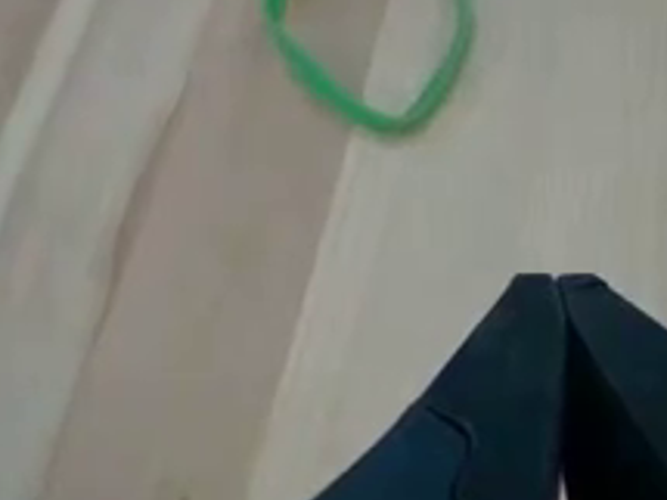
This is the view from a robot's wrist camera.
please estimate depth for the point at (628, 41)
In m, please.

0.242

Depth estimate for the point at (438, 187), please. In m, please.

0.240

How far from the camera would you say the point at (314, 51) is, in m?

0.260

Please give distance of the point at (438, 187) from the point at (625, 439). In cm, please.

16.8

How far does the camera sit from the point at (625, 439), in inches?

2.9

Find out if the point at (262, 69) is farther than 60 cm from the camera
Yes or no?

no

